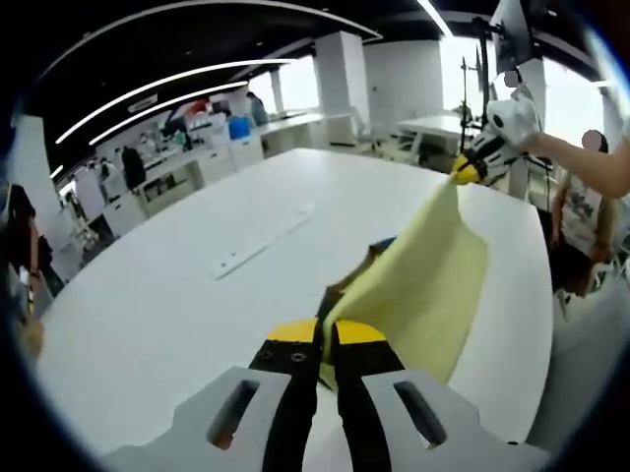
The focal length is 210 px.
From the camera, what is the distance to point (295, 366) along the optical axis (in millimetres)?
67

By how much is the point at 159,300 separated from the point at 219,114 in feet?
7.481

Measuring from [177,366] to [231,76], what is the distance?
671.7 cm

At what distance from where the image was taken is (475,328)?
0.215 m

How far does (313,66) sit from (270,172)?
4816 mm

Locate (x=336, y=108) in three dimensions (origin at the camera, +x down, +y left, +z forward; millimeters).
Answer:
(-2505, -251, 3655)

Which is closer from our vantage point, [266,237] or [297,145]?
[266,237]

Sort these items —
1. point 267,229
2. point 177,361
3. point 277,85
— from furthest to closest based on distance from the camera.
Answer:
1. point 277,85
2. point 267,229
3. point 177,361

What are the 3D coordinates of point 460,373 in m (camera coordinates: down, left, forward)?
(0.173, -0.169, 0.173)

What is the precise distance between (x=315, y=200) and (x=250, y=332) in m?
0.394

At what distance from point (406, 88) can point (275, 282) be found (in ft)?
15.117

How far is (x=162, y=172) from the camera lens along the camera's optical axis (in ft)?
5.279

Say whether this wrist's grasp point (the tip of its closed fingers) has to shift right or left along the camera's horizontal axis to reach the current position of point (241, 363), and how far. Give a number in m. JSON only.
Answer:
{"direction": "left", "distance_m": 0.106}

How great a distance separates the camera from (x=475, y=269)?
28.4 cm

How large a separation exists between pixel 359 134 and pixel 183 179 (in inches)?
137.71

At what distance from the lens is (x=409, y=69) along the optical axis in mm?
2980

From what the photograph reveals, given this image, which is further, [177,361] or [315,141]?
[315,141]

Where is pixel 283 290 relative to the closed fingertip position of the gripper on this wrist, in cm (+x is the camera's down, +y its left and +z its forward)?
(4.2, 6.3, 20.2)

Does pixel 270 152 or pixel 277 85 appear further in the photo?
pixel 277 85

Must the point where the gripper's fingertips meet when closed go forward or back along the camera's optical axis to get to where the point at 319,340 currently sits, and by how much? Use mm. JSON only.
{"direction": "back", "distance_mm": 30}

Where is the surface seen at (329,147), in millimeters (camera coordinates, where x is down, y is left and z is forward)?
(-1346, -88, 3094)

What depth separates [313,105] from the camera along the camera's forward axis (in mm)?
4482

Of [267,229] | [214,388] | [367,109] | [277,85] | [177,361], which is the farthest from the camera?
[277,85]

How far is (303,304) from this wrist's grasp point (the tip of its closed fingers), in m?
0.187

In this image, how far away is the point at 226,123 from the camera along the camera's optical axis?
1937mm

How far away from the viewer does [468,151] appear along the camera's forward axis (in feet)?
0.967

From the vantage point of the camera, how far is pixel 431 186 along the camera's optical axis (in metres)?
0.566
